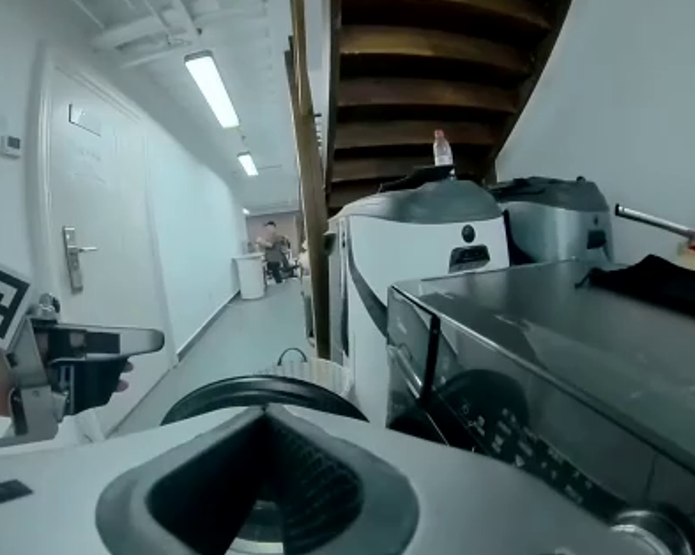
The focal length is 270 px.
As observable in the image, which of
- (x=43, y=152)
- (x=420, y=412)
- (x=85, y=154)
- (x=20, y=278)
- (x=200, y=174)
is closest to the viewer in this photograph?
(x=20, y=278)

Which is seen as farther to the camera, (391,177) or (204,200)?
(204,200)

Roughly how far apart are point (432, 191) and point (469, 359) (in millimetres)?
640

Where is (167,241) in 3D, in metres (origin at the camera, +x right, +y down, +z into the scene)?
(-1.522, -0.318, 1.917)

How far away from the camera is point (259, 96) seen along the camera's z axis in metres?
2.403

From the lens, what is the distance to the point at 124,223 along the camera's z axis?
131.4 cm

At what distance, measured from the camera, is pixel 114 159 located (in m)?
1.180

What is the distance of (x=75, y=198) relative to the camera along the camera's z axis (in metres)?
0.854

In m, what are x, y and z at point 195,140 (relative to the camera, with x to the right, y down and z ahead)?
(-1.799, -1.746, 2.712)

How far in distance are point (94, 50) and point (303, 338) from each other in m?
2.756

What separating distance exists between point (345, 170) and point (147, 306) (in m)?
1.699

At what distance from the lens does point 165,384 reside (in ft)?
5.018

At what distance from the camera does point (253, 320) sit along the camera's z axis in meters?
2.901

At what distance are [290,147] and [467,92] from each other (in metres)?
3.219

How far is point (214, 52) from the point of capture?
5.122ft

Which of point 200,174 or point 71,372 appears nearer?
point 71,372

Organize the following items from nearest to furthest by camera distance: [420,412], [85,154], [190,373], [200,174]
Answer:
[420,412] → [85,154] → [190,373] → [200,174]

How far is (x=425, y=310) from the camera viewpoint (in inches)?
14.10

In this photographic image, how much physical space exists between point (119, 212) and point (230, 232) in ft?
9.453

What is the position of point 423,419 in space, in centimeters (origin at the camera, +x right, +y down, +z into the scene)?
(11.2, 19.3, 35.4)

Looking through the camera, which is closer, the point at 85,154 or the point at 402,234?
the point at 402,234

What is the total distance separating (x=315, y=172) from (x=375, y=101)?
617 millimetres

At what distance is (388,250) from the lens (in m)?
0.817
